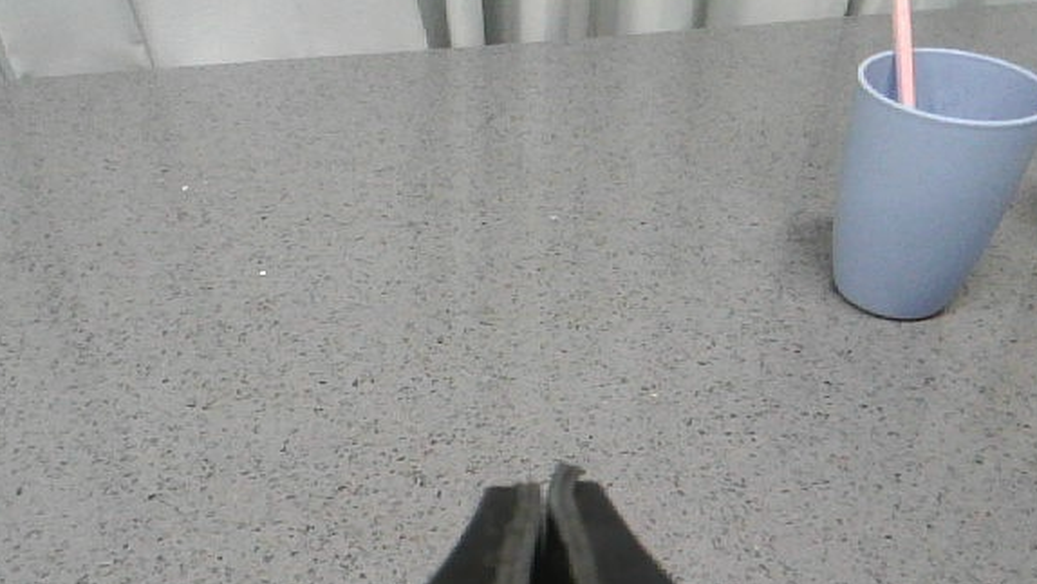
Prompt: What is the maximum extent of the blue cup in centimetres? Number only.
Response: 11.8

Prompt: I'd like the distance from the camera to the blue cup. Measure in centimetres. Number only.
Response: 35.6

